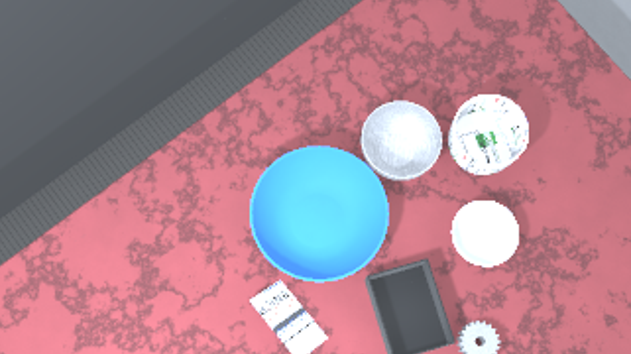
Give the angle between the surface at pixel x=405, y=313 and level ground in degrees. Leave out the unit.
0

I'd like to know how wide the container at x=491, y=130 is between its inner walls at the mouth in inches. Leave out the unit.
3.2

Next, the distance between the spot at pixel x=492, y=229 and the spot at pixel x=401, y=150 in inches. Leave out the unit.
5.6

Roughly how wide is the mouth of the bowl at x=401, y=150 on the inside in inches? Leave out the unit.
3.5

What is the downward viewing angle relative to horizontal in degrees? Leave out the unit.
75

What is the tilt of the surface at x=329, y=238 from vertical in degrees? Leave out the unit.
88

